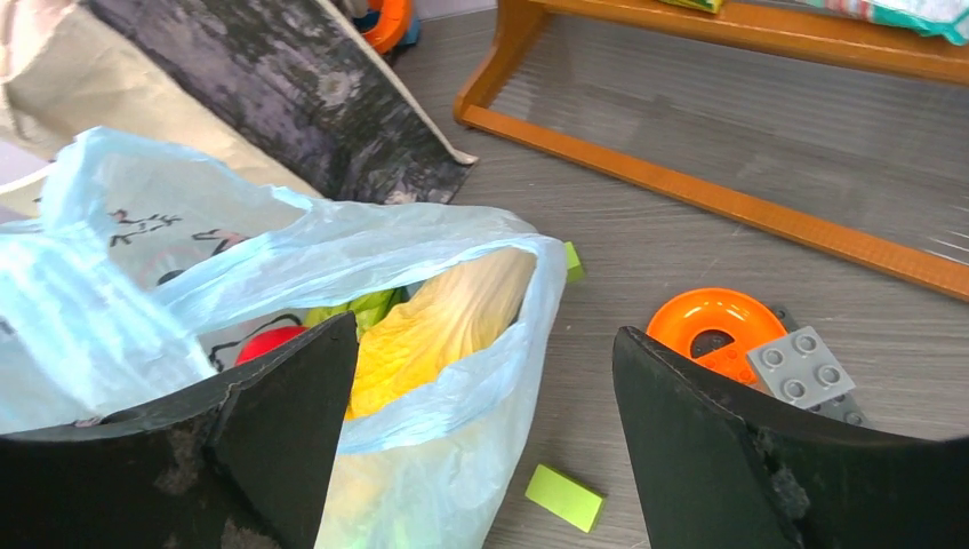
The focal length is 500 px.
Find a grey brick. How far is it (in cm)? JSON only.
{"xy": [799, 365], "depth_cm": 22.2}
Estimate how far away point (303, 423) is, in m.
0.11
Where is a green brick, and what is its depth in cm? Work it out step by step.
Location: (563, 496)
Edge pixels: (531, 477), (597, 516)
Span in the image = sqrt((597 - 531)^2 + (516 - 477)^2) = 77 px
True span: about 5.1 cm
Depth = focal length * true span / span in the image = 500 * 5.1 / 77 = 33.1 cm
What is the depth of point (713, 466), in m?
0.08
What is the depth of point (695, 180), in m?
0.41
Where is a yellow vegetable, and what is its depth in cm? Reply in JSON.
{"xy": [447, 326], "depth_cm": 36.5}
